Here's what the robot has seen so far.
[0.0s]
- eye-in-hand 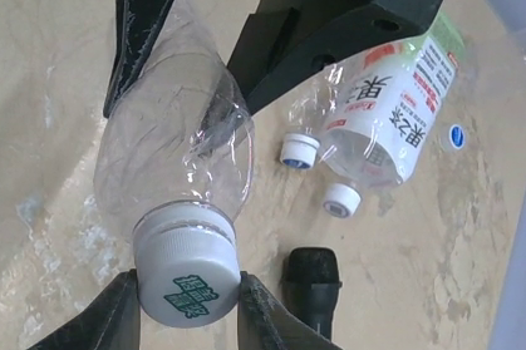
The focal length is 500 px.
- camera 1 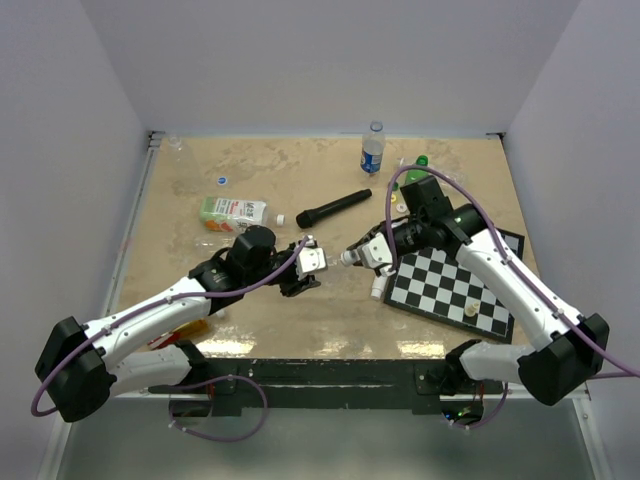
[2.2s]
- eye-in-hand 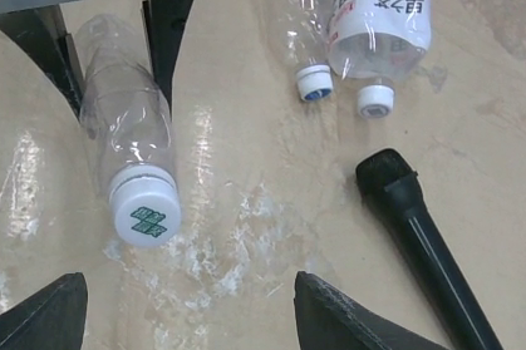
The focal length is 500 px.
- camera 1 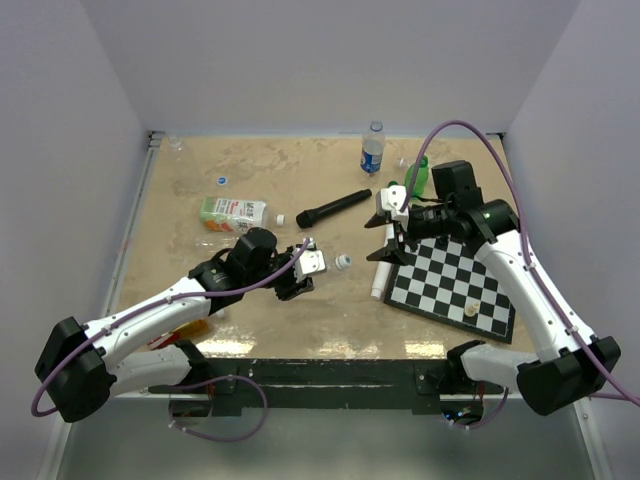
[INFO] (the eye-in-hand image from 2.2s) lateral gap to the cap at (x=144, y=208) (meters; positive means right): -0.019
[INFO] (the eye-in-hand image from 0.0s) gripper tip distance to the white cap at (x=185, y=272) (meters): 0.020
